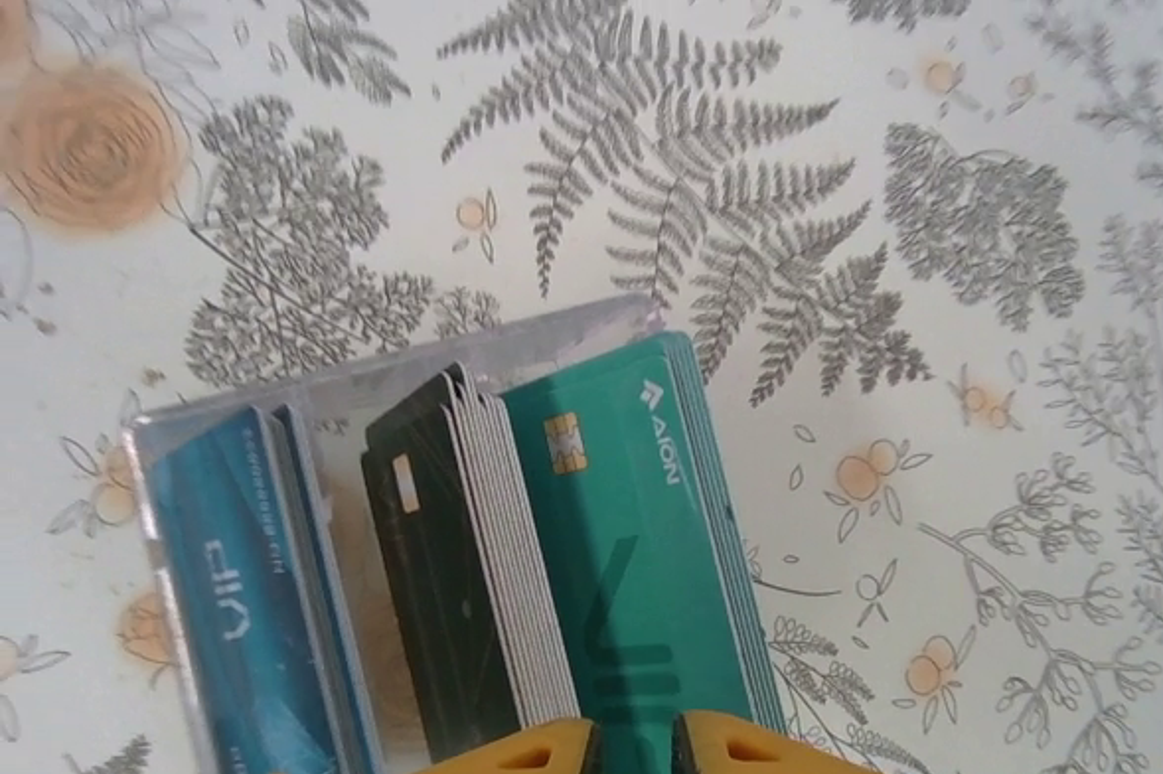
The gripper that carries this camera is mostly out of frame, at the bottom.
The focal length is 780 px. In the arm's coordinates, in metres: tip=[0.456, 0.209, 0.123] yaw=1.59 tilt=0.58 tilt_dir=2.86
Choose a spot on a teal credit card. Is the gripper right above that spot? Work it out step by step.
Teal credit card: at (642, 601)
Going straight down, the gripper lands at: (583, 675)
Offset right in the image ≈ 0.009 m
Offset up in the image ≈ 0.015 m
Image right, in the arm's axes = (cos(yaw), sin(yaw)) = (cos(1.59), sin(1.59)) = (-0.019, 1.000)
Image up, in the arm's axes = (-sin(yaw), cos(yaw)) = (-1.000, -0.019)
Move = offset right × image right + offset up × image up = 0.009 × (-0.019, 1.000) + 0.015 × (-1.000, -0.019) = (-0.015, 0.009) m
Goal = tip + move = (0.456, 0.209) + (-0.015, 0.009) = (0.441, 0.218) m
Distance to move = √((-0.015)² + 0.009²) = 0.017 m
Lined up (within 0.02 m)? 0.017 < 0.02, so yes
